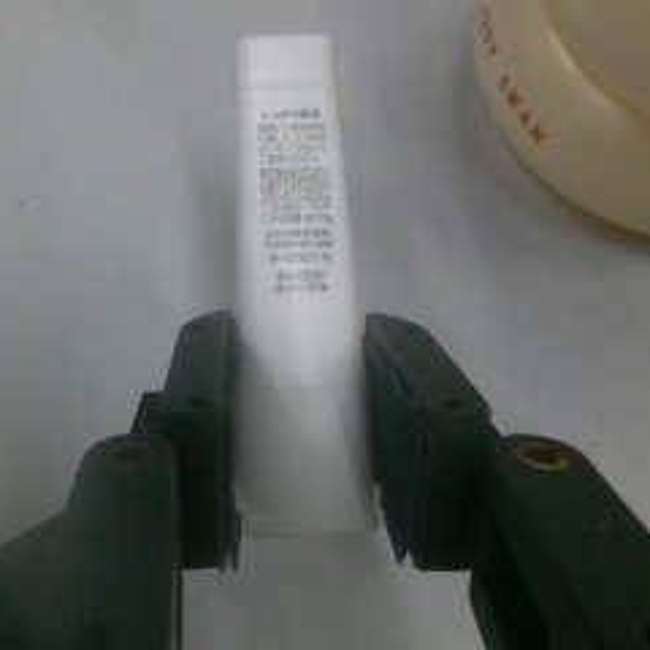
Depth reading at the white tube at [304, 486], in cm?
8.2 centimeters or so.
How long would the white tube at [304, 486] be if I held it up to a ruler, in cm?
I'd guess 7.4 centimeters.
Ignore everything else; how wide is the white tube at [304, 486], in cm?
roughly 1.6 centimeters
